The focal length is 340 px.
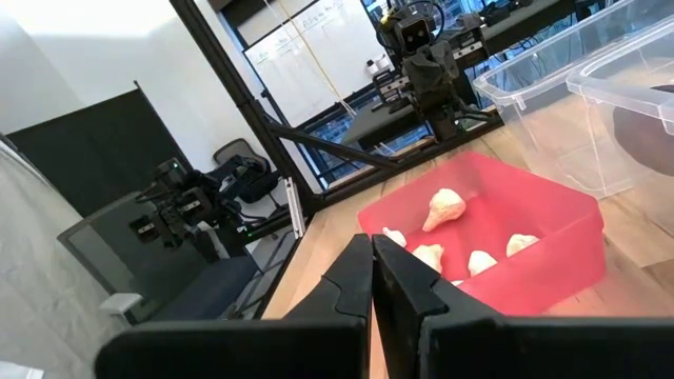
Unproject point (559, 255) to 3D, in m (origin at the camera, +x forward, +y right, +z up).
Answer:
(0.262, 0.166, -0.051)

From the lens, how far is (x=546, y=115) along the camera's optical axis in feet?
1.06

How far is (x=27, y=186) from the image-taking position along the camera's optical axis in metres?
1.87

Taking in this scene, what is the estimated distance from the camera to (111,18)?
106.92 inches

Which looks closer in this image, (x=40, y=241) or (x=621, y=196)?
(x=621, y=196)

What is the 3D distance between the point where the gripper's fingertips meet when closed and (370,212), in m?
0.39

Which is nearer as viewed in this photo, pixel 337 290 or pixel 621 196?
pixel 337 290

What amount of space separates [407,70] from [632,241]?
36.9cm

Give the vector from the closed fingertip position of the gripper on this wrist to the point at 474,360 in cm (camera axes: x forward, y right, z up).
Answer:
(-6.9, 0.5, -0.2)

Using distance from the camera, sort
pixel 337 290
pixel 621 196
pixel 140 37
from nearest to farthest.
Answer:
pixel 337 290, pixel 621 196, pixel 140 37

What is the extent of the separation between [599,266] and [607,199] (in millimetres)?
123

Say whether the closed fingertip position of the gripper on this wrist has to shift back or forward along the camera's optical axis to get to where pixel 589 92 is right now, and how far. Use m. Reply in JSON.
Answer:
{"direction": "forward", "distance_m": 0.139}

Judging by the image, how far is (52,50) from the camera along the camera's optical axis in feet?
7.60

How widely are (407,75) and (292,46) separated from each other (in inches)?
121.19

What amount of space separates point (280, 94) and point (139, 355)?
365.6 cm

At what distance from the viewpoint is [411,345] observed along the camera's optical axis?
0.212ft

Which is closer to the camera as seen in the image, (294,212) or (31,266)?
(294,212)

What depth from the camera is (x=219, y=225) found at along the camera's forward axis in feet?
2.85

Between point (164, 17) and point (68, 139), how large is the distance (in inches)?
69.81

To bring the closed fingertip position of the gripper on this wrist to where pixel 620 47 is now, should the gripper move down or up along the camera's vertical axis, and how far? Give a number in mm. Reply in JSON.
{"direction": "up", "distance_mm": 135}

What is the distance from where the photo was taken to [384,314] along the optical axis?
8.4 centimetres

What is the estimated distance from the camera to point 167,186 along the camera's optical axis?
2.525 ft

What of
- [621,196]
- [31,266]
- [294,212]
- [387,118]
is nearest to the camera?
[621,196]

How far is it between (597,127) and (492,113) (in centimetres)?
43.1

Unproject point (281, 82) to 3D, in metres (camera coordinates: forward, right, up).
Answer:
(3.449, -0.629, 1.084)

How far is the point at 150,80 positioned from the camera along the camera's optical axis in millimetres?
2878

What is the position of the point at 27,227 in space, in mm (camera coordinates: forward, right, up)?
(1828, -1710, -206)
